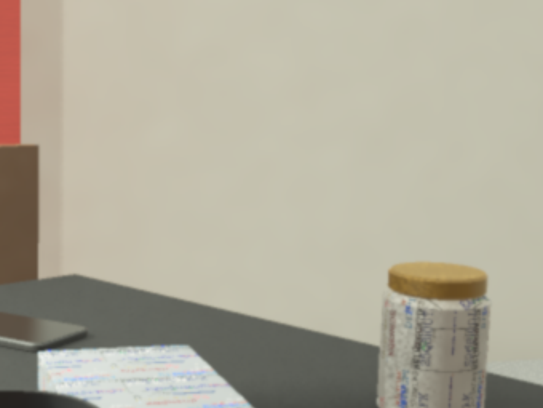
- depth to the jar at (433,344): 78 cm
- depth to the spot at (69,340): 98 cm
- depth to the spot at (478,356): 79 cm
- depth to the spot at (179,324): 107 cm
